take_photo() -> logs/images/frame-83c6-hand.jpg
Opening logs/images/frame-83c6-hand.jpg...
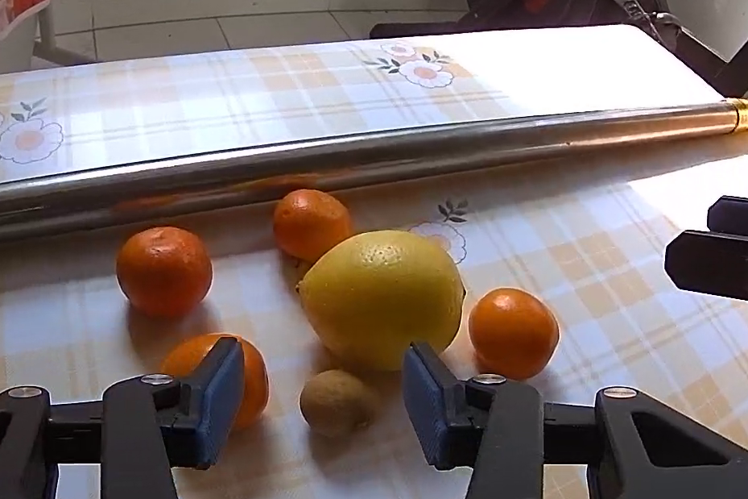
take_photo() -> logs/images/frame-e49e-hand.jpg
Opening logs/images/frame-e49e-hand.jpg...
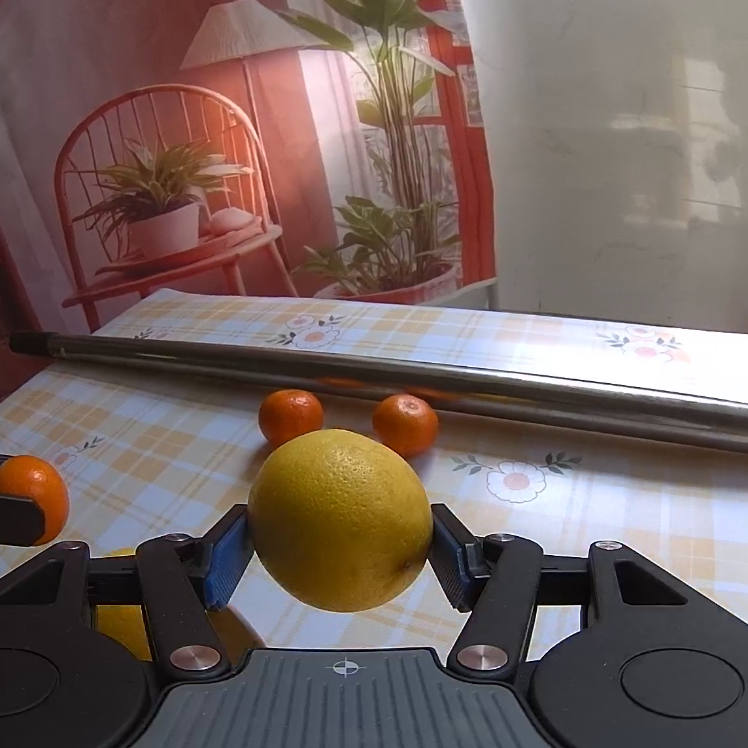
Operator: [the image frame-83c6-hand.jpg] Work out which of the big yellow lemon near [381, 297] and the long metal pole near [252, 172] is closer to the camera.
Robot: the big yellow lemon
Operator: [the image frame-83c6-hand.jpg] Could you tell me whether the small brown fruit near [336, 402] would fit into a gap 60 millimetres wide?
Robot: yes
